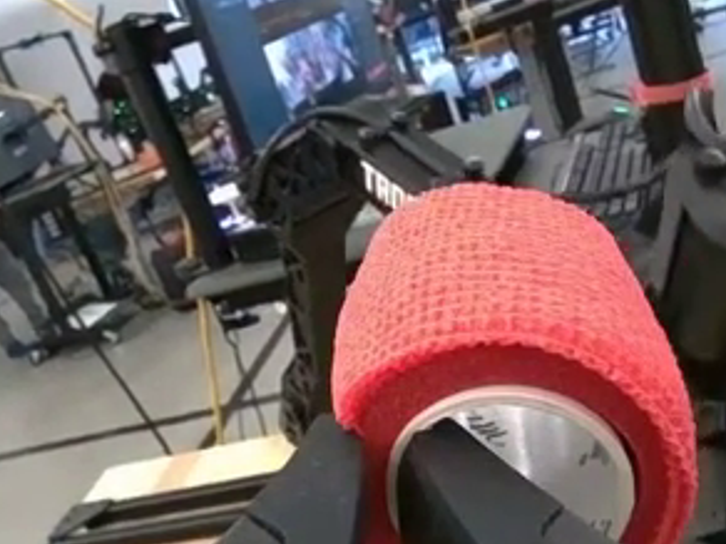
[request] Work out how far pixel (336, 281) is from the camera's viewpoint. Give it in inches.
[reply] Around 24.5 inches.
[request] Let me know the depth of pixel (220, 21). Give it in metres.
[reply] 1.030 metres from the camera.
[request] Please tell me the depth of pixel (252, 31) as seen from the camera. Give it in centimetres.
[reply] 111.3 centimetres.
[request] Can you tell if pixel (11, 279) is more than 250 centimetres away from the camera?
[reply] yes
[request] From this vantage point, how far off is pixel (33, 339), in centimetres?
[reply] The depth is 444.2 centimetres.
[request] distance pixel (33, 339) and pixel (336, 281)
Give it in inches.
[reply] Straight line: 167.8 inches.
